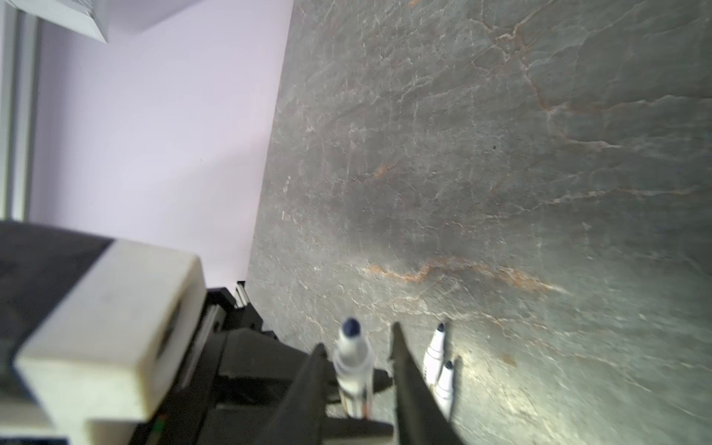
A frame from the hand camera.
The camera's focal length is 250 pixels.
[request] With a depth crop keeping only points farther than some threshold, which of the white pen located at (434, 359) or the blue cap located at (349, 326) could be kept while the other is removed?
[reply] the white pen
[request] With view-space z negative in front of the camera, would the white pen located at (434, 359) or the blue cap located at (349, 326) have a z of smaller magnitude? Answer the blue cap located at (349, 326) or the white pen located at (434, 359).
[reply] the blue cap
